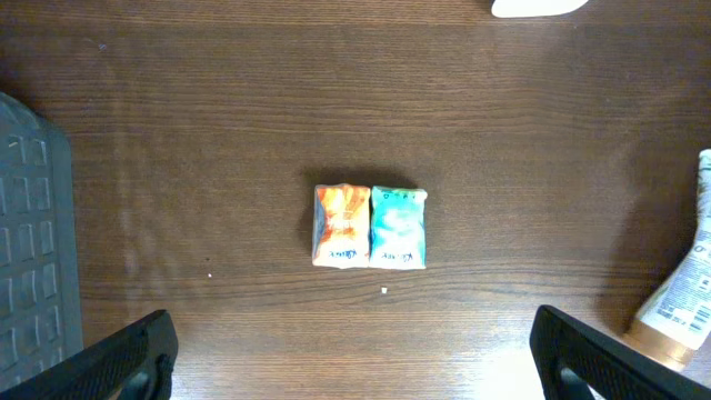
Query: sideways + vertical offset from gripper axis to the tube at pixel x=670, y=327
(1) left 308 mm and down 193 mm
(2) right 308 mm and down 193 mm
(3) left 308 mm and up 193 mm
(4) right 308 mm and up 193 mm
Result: (2) right 308 mm and down 193 mm
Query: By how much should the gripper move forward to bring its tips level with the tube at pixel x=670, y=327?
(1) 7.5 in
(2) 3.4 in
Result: (1) 7.5 in
